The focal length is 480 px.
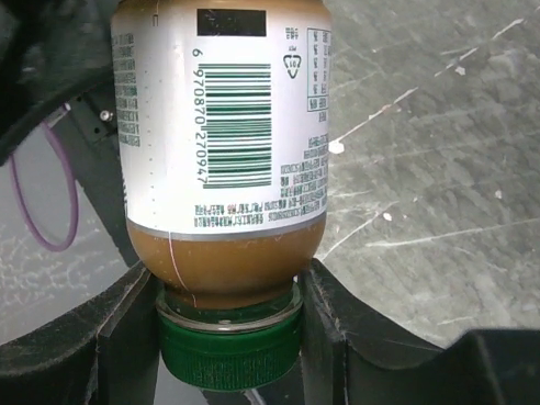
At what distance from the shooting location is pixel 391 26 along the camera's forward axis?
432mm

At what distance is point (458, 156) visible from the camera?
42.3cm

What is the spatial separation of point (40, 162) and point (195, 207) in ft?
1.616

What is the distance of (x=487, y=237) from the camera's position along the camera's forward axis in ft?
1.377

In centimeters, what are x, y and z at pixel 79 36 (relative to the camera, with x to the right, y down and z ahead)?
(-6.3, -5.5, 15.6)

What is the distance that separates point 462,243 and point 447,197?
0.140 ft

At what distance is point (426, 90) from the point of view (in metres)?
0.428

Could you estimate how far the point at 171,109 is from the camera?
0.095 meters

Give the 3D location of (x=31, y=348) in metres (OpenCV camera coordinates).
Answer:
(-0.038, 0.023, 0.075)

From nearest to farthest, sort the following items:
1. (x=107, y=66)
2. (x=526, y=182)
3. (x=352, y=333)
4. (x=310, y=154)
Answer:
(x=352, y=333)
(x=310, y=154)
(x=107, y=66)
(x=526, y=182)

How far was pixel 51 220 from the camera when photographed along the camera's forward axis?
1.725 ft

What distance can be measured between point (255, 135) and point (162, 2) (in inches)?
1.22

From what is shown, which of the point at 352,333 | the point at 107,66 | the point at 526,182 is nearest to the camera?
the point at 352,333

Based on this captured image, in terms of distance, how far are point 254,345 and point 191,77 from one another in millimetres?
63

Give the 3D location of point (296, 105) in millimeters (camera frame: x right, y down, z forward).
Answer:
(6, -20, 100)

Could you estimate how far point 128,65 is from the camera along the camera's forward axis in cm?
9.7

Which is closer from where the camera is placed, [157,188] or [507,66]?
[157,188]

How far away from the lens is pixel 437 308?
432 millimetres

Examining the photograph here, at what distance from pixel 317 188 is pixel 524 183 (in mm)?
365

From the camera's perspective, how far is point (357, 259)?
1.468 ft

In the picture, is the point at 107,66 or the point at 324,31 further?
the point at 107,66

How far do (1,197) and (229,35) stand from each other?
0.544m

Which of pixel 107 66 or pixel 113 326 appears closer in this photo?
pixel 113 326
